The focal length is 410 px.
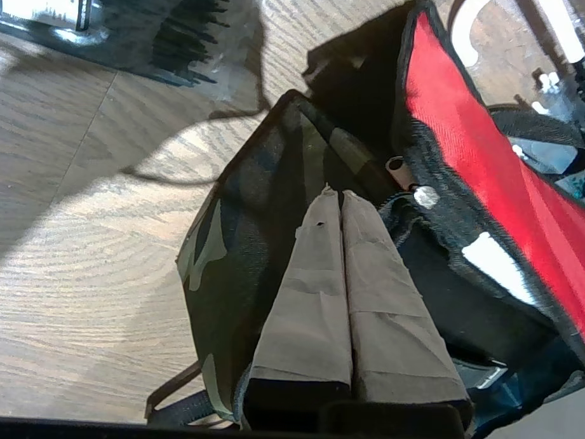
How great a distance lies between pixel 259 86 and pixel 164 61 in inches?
2.72

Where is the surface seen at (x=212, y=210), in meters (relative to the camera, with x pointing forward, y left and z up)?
(0.326, 0.063, 0.007)

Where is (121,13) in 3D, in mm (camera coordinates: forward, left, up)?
(252, 104, 124)

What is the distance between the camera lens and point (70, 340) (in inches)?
14.70

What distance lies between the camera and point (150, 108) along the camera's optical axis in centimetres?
29.5

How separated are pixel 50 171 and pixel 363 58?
24.5cm

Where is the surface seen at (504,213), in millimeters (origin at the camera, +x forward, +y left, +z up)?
(204, -106, 3)

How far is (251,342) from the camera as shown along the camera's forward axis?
0.235m

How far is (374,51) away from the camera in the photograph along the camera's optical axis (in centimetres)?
32.3

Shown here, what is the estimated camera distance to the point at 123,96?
28.5 cm

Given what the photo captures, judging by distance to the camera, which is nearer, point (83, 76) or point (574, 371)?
point (83, 76)

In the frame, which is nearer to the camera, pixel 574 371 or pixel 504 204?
pixel 504 204

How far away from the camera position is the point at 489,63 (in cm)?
35.4

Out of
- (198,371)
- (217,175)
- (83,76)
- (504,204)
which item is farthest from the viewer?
(198,371)

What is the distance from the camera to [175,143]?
31.4cm

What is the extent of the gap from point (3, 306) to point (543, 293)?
38.7 cm

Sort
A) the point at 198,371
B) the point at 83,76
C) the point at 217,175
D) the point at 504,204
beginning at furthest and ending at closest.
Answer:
the point at 198,371 → the point at 217,175 → the point at 83,76 → the point at 504,204

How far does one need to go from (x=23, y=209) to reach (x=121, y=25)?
150mm

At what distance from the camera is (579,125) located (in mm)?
392

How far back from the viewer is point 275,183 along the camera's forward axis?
256 mm

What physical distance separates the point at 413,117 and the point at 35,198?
0.872 feet

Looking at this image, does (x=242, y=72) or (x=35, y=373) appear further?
(x=35, y=373)

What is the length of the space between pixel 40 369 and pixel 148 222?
0.598 ft
